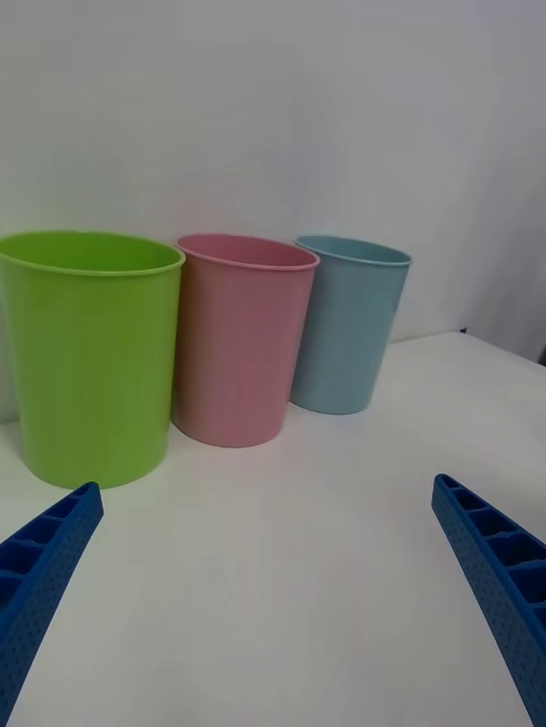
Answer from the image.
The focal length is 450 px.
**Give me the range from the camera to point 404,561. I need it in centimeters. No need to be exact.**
approximately 41 centimeters

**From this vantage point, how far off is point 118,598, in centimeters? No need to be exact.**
approximately 34 centimeters

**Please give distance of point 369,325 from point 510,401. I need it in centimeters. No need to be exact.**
approximately 34 centimeters

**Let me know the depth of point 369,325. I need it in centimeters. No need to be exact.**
approximately 59 centimeters

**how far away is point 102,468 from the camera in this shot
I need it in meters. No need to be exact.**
approximately 0.43 meters

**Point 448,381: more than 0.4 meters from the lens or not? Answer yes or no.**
yes

